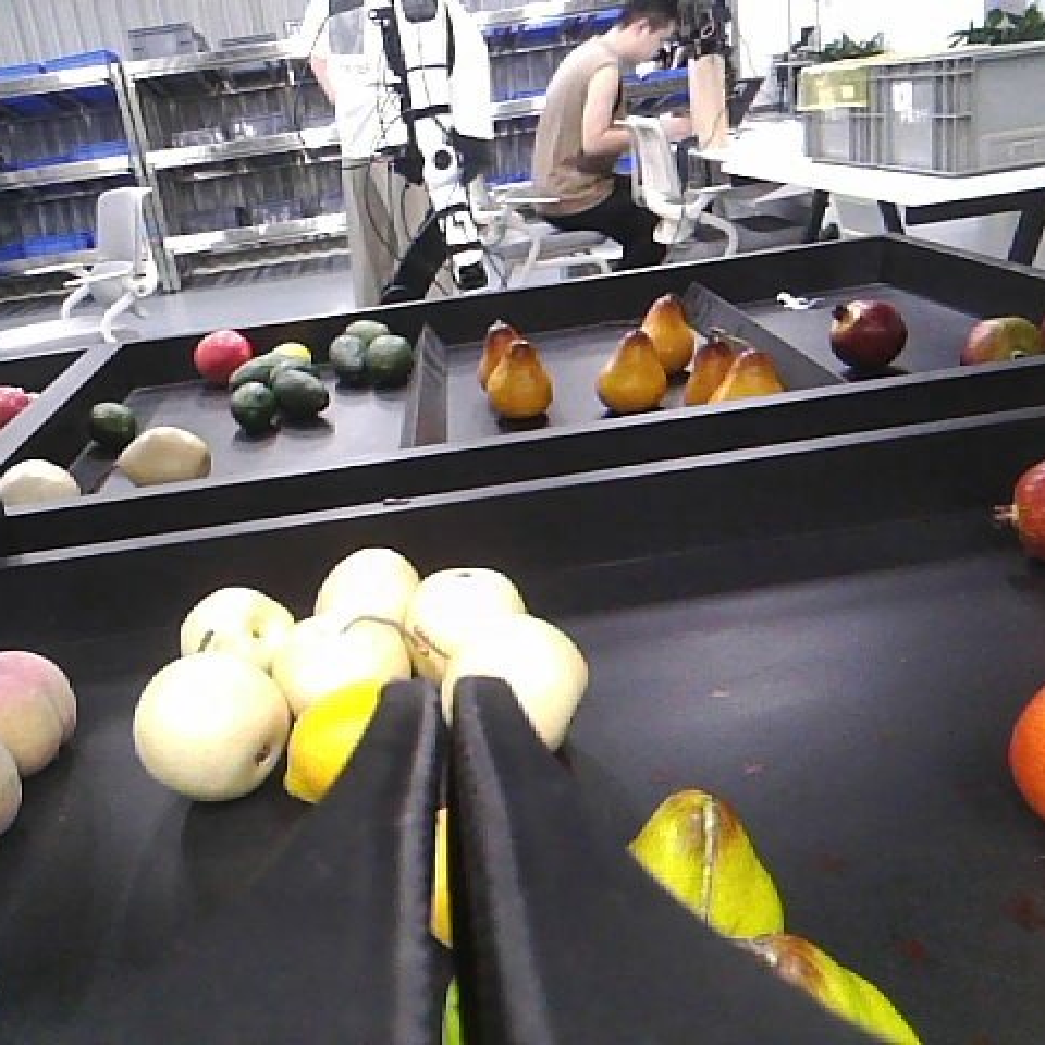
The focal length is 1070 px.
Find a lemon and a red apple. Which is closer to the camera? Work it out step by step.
Lemon: at (327, 730), depth ≈ 57.9 cm
Red apple: at (220, 349), depth ≈ 153.5 cm
Compare the depths: 57.9 < 153.5
Closer to the camera: lemon
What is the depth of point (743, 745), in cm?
60.7
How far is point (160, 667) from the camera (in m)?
0.794
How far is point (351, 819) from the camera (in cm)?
8.5
